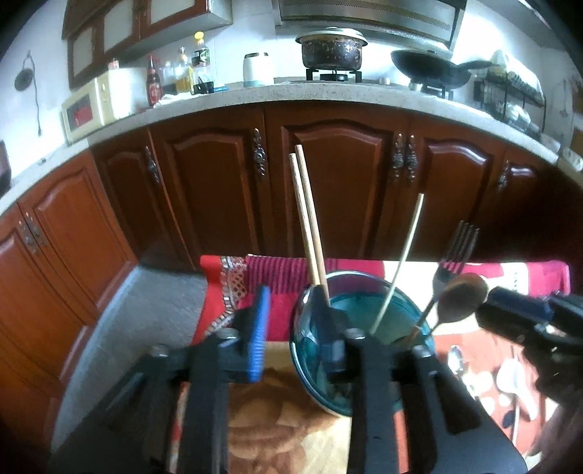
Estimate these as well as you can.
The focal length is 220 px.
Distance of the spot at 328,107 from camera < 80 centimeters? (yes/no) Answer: yes
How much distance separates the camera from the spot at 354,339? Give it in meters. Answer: I'd estimate 0.074 meters.
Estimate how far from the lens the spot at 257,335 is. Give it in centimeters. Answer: Close to 8.2 centimeters.
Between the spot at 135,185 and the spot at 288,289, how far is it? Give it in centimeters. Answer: Roughly 79.0 centimeters.
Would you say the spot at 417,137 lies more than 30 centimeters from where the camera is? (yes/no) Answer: yes
